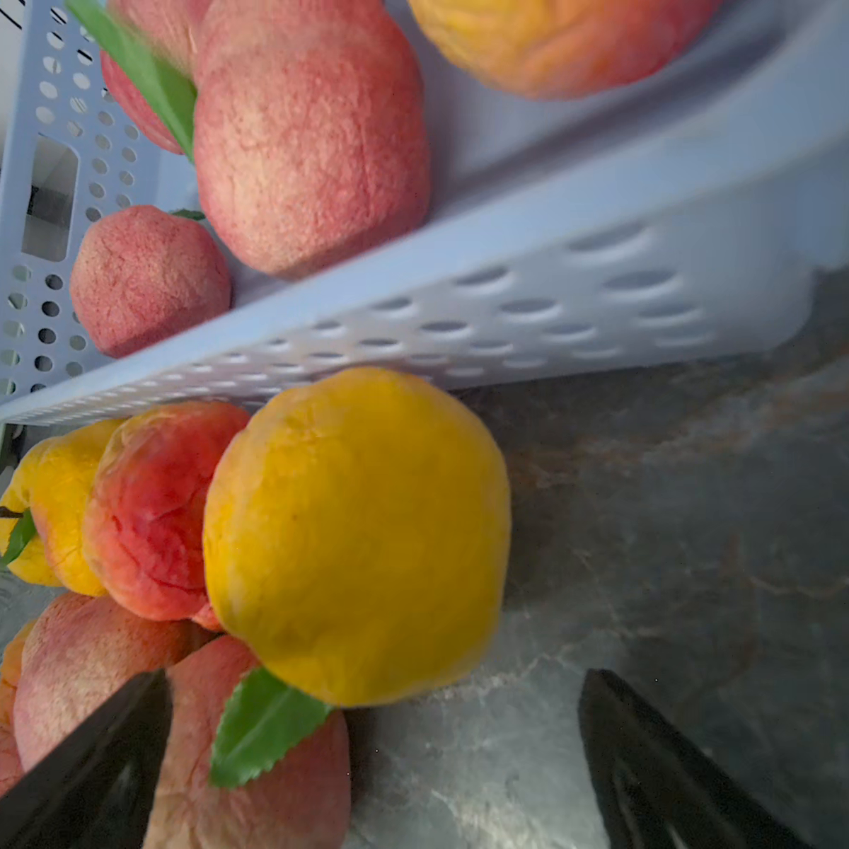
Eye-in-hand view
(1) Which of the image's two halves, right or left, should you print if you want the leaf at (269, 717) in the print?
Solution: left
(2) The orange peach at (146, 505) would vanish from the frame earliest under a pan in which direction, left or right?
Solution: right
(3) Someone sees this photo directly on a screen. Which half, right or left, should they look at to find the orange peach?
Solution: left
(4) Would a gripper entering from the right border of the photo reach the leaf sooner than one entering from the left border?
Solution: no
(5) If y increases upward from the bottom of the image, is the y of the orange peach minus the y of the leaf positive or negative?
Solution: positive
